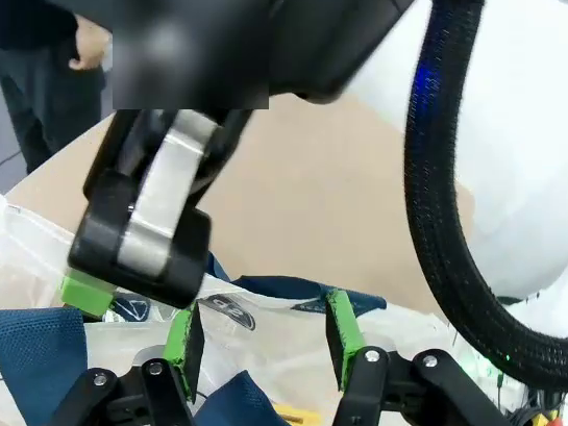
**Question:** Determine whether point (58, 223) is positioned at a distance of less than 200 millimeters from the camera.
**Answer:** no

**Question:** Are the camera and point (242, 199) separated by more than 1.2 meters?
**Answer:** no

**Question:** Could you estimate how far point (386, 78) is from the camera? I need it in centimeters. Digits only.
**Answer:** 92.3

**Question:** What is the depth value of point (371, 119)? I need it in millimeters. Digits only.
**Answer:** 725

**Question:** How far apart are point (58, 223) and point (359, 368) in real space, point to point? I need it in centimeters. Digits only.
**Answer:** 41.6

